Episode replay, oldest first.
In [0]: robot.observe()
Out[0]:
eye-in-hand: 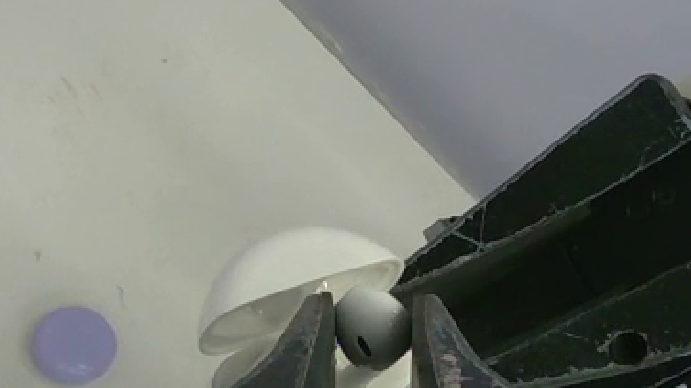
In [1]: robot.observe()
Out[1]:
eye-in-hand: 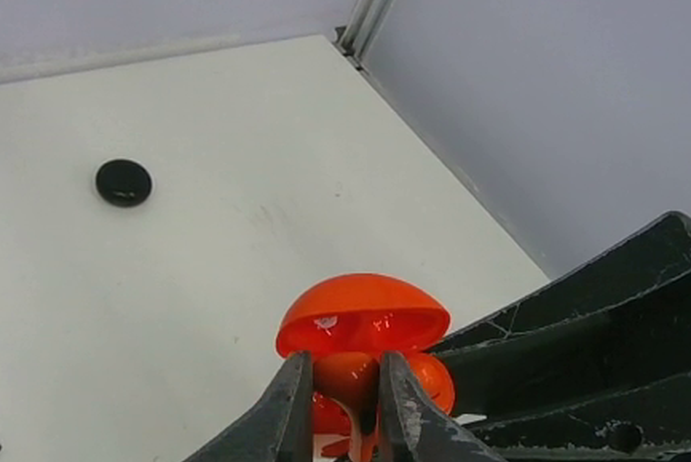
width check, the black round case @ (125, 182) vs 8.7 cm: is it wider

nope

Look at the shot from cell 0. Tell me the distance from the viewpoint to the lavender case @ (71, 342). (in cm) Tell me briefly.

Maybe 45.0 cm.

